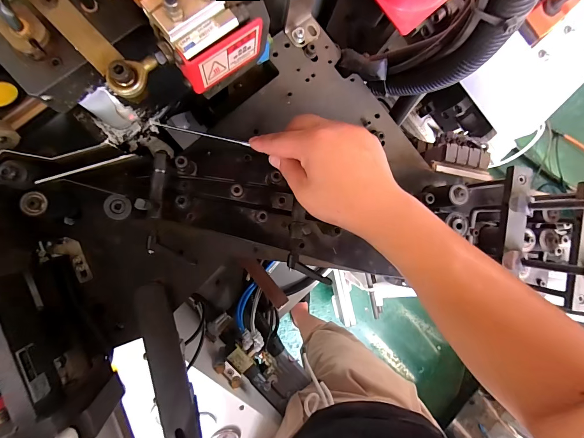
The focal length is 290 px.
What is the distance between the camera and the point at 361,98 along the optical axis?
38.8 centimetres

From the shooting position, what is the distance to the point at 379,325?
1.356 metres

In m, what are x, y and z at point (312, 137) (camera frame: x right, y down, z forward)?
(0.017, -0.068, 0.247)

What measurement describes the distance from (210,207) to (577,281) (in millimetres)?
426

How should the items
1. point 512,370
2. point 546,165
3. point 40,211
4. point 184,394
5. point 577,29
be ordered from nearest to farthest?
1. point 512,370
2. point 40,211
3. point 184,394
4. point 577,29
5. point 546,165

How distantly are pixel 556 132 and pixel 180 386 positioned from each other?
1.959 m

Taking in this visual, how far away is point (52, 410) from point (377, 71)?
0.468 metres

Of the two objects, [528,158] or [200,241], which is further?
[528,158]

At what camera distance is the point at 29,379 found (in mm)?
240

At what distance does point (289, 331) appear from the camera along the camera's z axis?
1.274m

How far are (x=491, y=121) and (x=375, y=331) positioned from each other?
42.18 inches

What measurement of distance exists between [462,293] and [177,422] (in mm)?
336

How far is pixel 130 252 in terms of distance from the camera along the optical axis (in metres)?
0.338

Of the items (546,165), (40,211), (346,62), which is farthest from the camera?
(546,165)

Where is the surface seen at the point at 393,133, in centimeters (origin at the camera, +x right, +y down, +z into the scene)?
(13.4, -11.3, 39.2)

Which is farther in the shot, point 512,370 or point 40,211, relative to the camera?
point 40,211

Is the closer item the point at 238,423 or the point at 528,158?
the point at 238,423

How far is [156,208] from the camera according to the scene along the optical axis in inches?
12.20

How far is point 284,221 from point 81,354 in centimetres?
26.8

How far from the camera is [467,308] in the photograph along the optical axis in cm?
24.7

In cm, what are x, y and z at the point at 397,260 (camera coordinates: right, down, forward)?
(9.3, 3.7, 26.1)

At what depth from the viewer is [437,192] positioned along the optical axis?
0.394 metres

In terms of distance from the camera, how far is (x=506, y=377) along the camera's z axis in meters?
0.241
